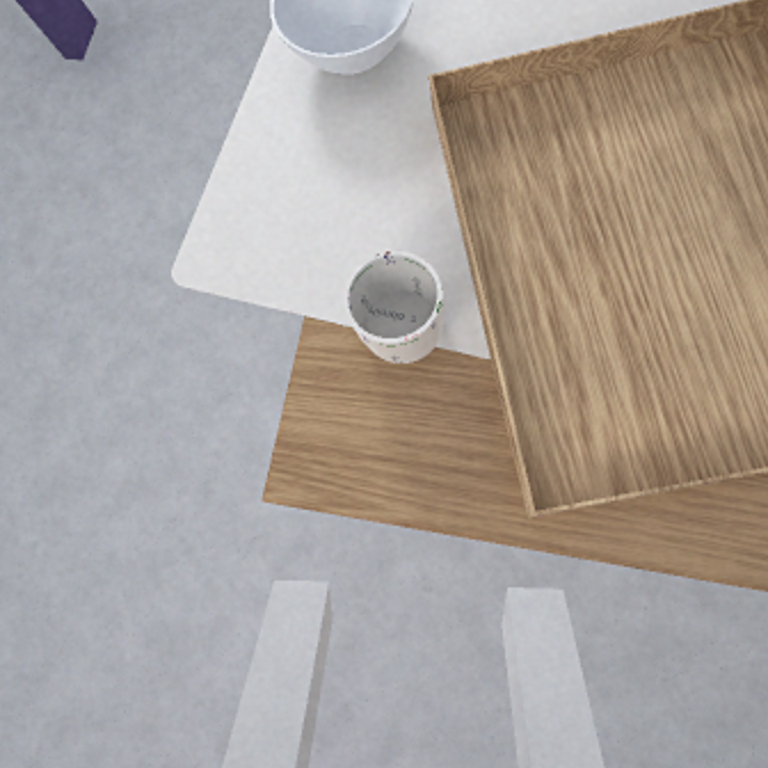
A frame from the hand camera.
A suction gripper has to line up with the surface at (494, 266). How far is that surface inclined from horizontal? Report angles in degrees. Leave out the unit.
0

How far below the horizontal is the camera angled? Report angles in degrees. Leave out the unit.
72

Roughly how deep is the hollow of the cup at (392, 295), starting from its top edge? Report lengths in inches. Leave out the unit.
1.5

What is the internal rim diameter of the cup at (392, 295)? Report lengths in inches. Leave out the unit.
1.7

